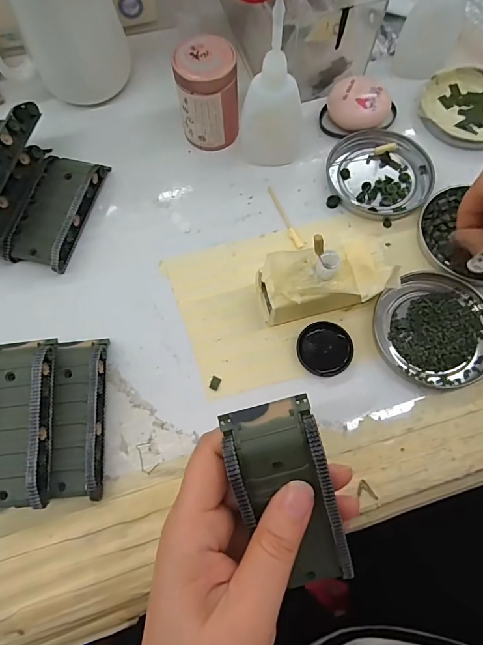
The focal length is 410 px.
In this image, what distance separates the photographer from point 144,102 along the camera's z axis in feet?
1.141

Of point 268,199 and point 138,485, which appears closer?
point 138,485

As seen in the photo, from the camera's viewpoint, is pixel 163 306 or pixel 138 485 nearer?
pixel 138 485

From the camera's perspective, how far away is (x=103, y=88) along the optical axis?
0.339m

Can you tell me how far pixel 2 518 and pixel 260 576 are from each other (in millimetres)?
163

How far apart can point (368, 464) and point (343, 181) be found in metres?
0.208

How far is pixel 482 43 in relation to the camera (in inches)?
14.01

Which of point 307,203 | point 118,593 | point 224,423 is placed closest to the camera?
point 224,423

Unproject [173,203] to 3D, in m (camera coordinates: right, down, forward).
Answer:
(-0.052, -0.092, 0.314)

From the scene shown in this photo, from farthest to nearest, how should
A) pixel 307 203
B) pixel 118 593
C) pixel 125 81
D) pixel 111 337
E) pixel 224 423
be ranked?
pixel 125 81, pixel 307 203, pixel 111 337, pixel 118 593, pixel 224 423

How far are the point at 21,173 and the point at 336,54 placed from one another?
257 millimetres

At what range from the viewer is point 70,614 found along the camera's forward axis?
0.219 metres

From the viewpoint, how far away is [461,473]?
0.242m

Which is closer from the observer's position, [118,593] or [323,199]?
[118,593]

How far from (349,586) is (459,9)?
572mm

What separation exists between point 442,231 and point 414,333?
0.084 m

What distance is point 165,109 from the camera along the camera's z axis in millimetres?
345

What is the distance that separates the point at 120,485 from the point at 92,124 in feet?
0.931

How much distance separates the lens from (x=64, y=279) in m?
0.294

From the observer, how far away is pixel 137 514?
0.236m

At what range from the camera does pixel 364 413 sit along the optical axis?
25.5 centimetres

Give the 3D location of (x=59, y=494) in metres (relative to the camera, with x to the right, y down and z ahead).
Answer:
(-0.104, 0.099, 0.233)

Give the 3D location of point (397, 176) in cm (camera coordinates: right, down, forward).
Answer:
(12.2, -11.4, 31.7)
